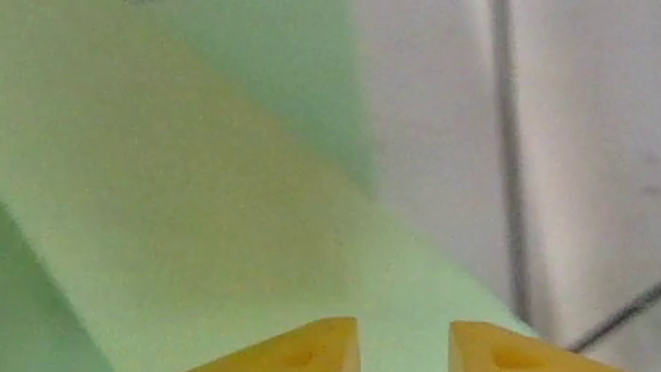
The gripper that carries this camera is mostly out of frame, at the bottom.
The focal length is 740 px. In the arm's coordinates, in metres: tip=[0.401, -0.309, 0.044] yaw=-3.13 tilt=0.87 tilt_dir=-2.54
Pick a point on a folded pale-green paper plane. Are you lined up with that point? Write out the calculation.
Folded pale-green paper plane: at (80, 252)
Where the gripper would land if lowered vertically: (248, 295)
Gap right in the image ≈ -0.027 m
Gap up in the image ≈ 0.011 m
Image right, in the arm's axes = (cos(yaw), sin(yaw)) = (cos(-3.13), sin(-3.13)) = (-1.000, -0.012)
Image up, in the arm's axes = (-sin(yaw), cos(yaw)) = (0.012, -1.000)
Move = gap right · image right + gap up · image up = -0.027 · (-1.000, -0.012) + 0.011 · (0.012, -1.000) = (0.027, -0.011) m
Goal = tip + move = (0.401, -0.309) + (0.027, -0.011) = (0.428, -0.320) m
Distance to move = √(0.027² + (-0.011)²) = 0.029 m
Lined up (within 0.02 m)? 0.029 ≥ 0.02, so no
